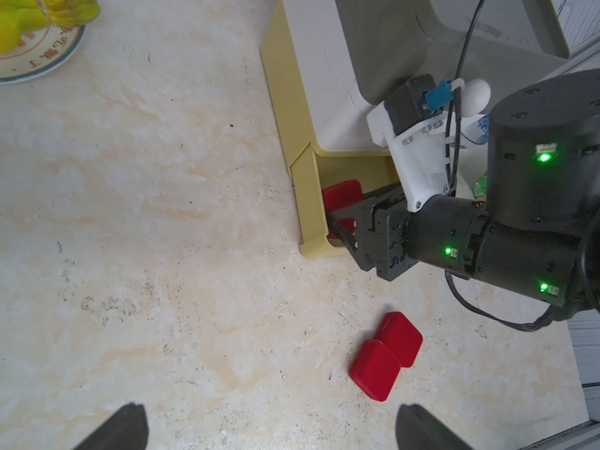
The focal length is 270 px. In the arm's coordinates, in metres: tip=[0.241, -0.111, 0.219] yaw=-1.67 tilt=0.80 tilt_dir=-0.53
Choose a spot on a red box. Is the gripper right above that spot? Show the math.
Red box: pixel (398, 333)
Where the gripper would land: (183, 355)
Error right in the image ≈ 0.273 m
Error up in the image ≈ 0.019 m
Image right, in the arm's axes = (cos(yaw), sin(yaw)) = (cos(-1.67), sin(-1.67)) = (-0.099, -0.995)
Image up, in the arm's axes = (-sin(yaw), cos(yaw)) = (0.995, -0.099)
Move = error right * image right + error up * image up = 0.273 * (-0.099, -0.995) + 0.019 * (0.995, -0.099) = (-0.008, -0.274) m
Goal = tip + move = (0.241, -0.111) + (-0.008, -0.274) = (0.233, -0.385) m
Distance to move = sqrt((-0.008)^2 + (-0.274)^2) = 0.274 m
Lined up (within 0.02 m)? 0.274 >= 0.02, so no
